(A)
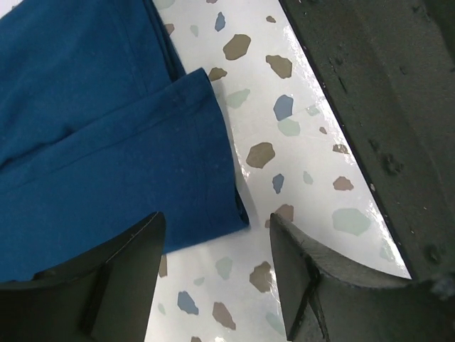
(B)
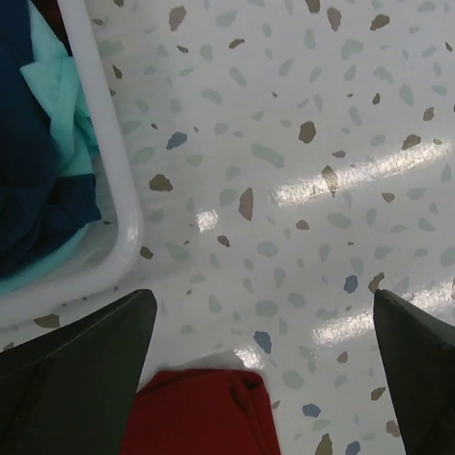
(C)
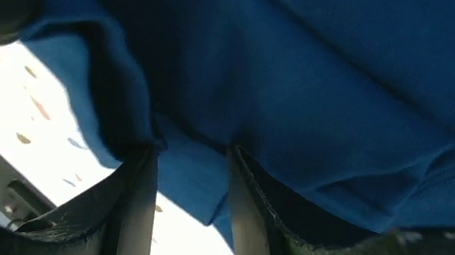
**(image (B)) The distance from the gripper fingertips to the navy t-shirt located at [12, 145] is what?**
About 17.9 cm.

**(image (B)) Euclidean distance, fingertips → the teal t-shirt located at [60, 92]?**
About 18.2 cm.

